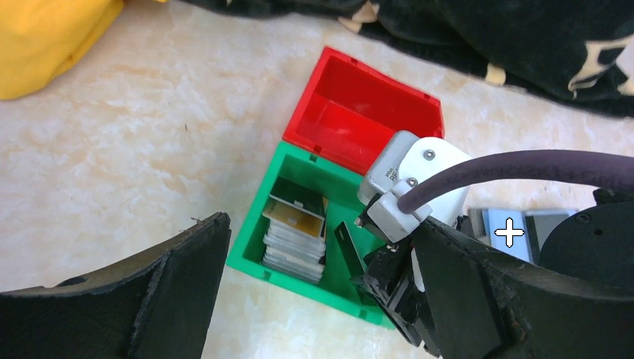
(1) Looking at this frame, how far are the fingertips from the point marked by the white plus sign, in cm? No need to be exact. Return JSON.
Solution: {"value_cm": 35}
